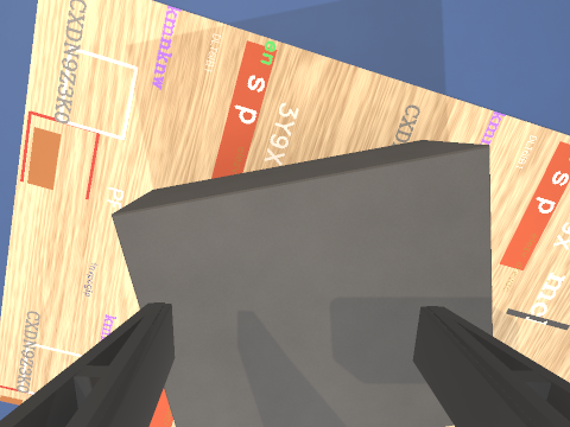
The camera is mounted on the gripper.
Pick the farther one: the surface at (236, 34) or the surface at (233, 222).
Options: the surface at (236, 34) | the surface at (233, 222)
the surface at (236, 34)
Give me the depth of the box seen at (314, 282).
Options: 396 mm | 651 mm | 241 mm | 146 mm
146 mm
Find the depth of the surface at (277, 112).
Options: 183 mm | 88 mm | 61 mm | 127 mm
183 mm
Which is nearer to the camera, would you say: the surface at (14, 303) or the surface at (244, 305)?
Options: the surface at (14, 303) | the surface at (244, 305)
the surface at (244, 305)
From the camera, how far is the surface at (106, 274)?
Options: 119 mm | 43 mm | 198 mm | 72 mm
198 mm
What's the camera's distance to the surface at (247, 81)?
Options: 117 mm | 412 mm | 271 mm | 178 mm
178 mm
